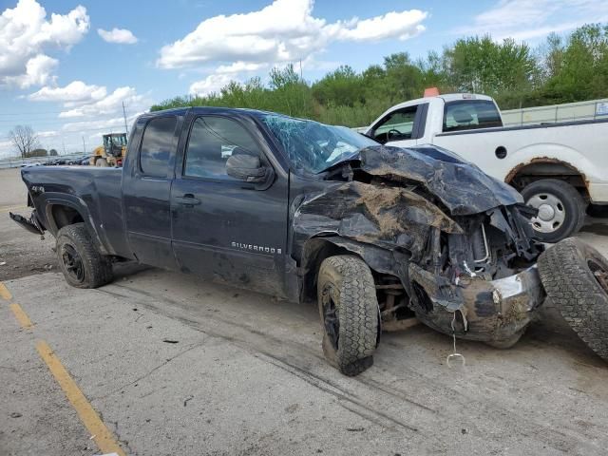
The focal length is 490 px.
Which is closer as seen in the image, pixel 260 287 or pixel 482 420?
pixel 482 420

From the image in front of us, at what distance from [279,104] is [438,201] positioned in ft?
137

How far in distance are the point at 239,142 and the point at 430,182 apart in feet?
5.52

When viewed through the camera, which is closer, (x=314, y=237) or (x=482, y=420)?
(x=482, y=420)

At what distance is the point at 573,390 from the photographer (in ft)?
9.94

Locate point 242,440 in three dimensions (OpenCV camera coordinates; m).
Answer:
(-0.34, 1.18, 2.75)

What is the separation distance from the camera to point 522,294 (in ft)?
10.3

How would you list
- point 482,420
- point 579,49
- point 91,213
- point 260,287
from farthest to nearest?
point 579,49 → point 91,213 → point 260,287 → point 482,420

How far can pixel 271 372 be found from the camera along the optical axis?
3.50m

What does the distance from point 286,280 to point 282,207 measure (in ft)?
1.89

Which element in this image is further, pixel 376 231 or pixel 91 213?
pixel 91 213

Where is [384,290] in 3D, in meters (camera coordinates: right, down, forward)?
(0.59, 0.46, 3.63)

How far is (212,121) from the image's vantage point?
14.4ft

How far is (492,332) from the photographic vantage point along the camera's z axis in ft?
10.5

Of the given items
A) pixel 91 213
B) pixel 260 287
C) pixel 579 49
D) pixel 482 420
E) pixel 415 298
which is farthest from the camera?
pixel 579 49

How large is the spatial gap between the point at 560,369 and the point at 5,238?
965 cm

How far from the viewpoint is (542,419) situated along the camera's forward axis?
2.77 m

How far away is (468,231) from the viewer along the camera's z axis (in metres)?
3.40

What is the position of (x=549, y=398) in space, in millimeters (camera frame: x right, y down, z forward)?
(1476, 1025, 2971)

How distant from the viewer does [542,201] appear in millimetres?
6355

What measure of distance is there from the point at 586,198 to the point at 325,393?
4924mm

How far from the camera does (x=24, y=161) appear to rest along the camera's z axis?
56656 millimetres

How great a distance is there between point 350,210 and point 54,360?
103 inches
